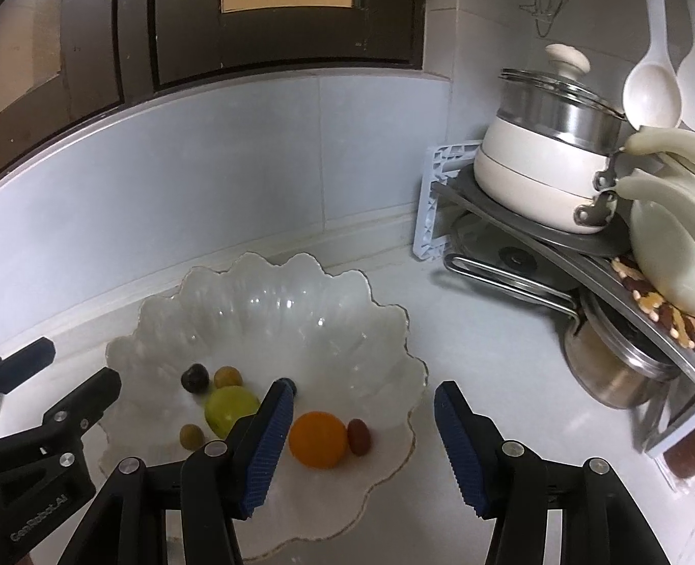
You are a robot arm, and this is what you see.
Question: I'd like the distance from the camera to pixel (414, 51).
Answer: 357 millimeters.

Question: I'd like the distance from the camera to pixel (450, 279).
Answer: 408 millimeters.

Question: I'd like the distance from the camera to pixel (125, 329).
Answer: 330 millimeters.

